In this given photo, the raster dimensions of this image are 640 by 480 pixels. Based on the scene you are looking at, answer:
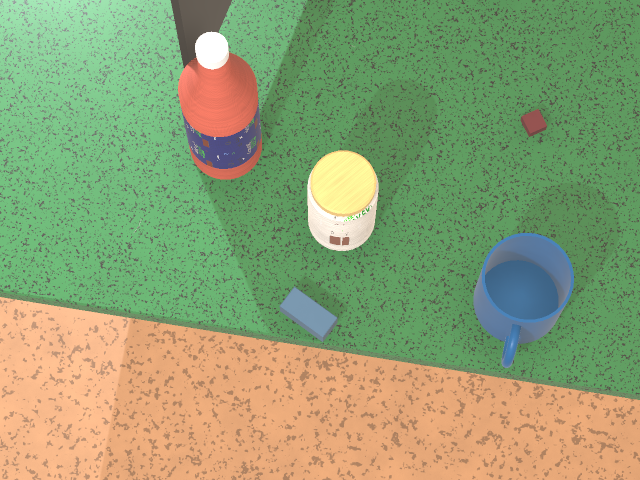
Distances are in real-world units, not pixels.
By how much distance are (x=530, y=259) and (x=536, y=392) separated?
0.767m

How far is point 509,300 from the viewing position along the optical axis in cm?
204.5

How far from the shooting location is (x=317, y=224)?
1.993 meters

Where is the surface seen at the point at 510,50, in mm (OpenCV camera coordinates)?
(202, -201, 2116)

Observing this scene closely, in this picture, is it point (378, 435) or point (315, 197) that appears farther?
point (378, 435)

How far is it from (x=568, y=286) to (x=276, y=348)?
89.4 centimetres

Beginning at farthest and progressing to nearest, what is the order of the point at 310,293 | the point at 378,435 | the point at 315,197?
the point at 378,435
the point at 310,293
the point at 315,197

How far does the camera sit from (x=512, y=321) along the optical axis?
1.944 m

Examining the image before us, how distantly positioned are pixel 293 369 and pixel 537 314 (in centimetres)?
79.8

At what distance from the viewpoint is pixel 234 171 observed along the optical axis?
2.056 meters

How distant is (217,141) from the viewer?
194.9cm

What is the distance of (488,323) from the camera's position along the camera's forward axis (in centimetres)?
201.0

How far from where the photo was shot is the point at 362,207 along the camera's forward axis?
1.924 m

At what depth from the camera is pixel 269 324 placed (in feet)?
6.701

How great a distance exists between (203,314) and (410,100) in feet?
1.035

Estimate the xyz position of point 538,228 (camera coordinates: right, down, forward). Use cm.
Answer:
(22.7, -1.2, 206.8)

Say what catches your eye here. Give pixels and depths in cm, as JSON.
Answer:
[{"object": "mug", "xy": [522, 290], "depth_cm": 204.8}, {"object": "block", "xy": [533, 122], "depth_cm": 208.3}]

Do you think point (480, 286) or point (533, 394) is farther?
point (533, 394)
